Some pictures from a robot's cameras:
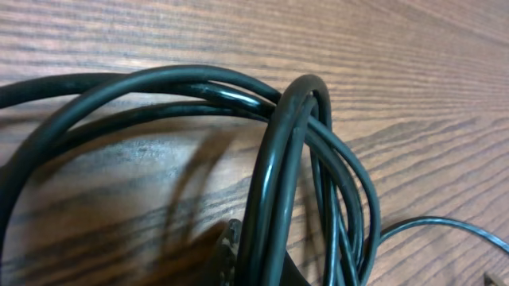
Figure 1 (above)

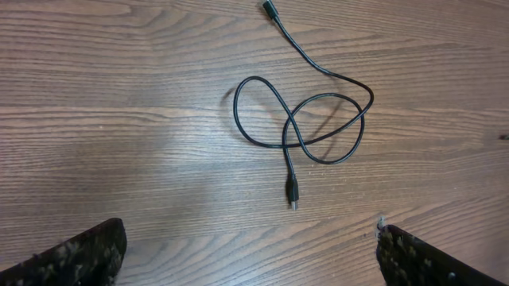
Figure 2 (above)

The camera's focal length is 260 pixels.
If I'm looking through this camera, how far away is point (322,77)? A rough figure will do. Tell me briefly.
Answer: Along the camera's viewing axis, point (322,77) is 15 inches out.
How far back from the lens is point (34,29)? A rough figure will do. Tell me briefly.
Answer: Point (34,29) lies at roughly 11 inches from the camera.
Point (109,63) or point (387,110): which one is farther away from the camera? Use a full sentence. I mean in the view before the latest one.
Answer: Of the pair point (109,63) and point (387,110), the one farther out is point (387,110).
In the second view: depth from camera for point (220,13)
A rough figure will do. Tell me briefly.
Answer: The camera sees point (220,13) at a depth of 13 inches.
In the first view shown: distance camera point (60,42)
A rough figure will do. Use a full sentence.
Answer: As far as I can tell, point (60,42) is 3 inches from the camera.
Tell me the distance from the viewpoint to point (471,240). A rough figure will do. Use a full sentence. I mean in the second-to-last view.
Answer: The distance between the camera and point (471,240) comes out to 7 inches.
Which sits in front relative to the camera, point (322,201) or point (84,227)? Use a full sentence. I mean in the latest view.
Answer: Of point (322,201) and point (84,227), the camera is closer to point (84,227).
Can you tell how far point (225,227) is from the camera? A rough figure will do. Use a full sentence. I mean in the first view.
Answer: Seen from the camera, point (225,227) lies at a depth of 4 inches.
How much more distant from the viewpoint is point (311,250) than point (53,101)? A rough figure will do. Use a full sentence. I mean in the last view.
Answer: The difference in camera distance, point (311,250) minus point (53,101), is 3 inches.
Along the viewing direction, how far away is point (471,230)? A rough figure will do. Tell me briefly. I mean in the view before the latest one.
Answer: Looking through the camera, point (471,230) is about 7 inches away.
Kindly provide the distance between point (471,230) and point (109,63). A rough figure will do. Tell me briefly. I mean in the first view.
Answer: The distance separating point (471,230) and point (109,63) is roughly 9 inches.
